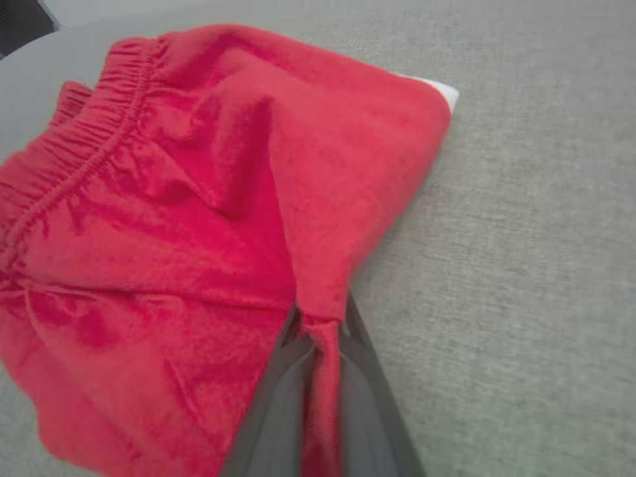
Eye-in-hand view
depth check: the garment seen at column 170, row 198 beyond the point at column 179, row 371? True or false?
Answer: true
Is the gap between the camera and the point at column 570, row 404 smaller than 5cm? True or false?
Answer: false
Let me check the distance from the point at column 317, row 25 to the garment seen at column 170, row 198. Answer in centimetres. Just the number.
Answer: 18.4
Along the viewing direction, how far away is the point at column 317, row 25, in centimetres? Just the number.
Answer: 23.5
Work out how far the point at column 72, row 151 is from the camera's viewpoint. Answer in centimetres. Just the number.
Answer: 11.8
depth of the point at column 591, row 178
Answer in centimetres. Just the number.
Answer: 11.6
